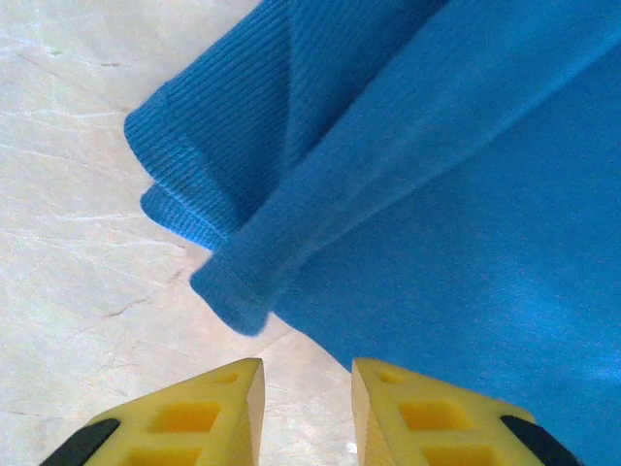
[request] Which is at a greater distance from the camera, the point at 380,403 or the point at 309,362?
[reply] the point at 309,362
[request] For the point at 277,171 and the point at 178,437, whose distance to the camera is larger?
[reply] the point at 277,171
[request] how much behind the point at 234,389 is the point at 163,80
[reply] 0.034 m
